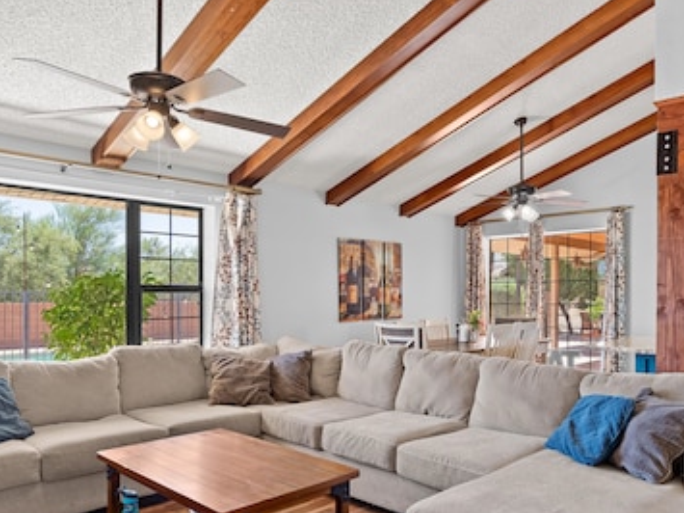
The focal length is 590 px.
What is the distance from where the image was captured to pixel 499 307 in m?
8.77

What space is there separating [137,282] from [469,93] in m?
3.53

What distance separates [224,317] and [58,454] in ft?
9.14

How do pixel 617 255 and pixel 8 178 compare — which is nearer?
pixel 8 178

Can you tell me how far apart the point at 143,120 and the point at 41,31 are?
1.18 metres

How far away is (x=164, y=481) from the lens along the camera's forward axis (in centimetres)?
260

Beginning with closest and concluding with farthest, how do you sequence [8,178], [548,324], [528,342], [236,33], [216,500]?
[216,500] < [236,33] < [8,178] < [528,342] < [548,324]

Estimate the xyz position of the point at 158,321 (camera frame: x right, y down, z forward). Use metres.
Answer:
(-1.75, 0.65, 6.04)

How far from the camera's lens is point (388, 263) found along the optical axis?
7878 millimetres

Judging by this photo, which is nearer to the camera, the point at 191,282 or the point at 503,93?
the point at 503,93

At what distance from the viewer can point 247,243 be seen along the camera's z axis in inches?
243

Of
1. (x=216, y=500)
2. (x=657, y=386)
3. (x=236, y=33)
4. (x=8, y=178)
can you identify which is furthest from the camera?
(x=8, y=178)

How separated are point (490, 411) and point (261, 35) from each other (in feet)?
9.34

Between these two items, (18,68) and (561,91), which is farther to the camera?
(561,91)

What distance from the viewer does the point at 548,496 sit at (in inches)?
84.1

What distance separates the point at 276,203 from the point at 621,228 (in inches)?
164

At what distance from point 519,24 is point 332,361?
2.93 meters

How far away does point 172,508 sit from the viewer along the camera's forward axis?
354 cm

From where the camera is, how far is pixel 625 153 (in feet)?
23.5

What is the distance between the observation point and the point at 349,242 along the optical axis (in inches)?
291

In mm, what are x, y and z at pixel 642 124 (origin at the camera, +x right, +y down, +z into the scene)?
(3602, -1579, 6783)

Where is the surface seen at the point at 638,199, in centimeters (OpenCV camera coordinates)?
(369, -71, 698)

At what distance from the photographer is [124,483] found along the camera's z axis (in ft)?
12.2
